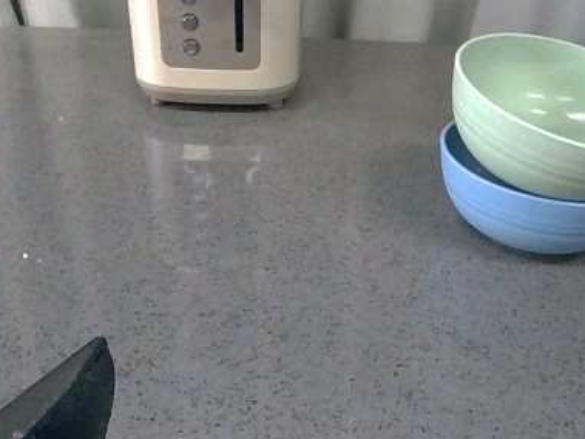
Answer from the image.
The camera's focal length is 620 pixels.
(1) Give the depth of pixel (213, 360) relative to the camera. (in inches)
Solution: About 11.8 inches.
(2) Tell me how far it is between pixel (422, 170) and pixel (2, 50). (in inches)
Solution: Close to 20.2 inches.
(3) Which lies at a shorter distance from the camera: pixel (2, 50) or pixel (567, 371)?
Solution: Pixel (567, 371) is nearer.
(4) checking depth order, pixel (422, 170) or pixel (510, 255) nearer the camera?
Solution: Pixel (510, 255) is closer to the camera.
(5) Calculate the distance from pixel (59, 323) to pixel (298, 255). (in inches)
Solution: approx 5.6 inches
(6) Tell me how far into the scene pixel (298, 255) sits, measured from the camera. (in inches)
Solution: Looks like 14.9 inches.
(7) Checking: how far is pixel (59, 323) from my camera right now? (in inches)
Solution: It's about 12.7 inches away.
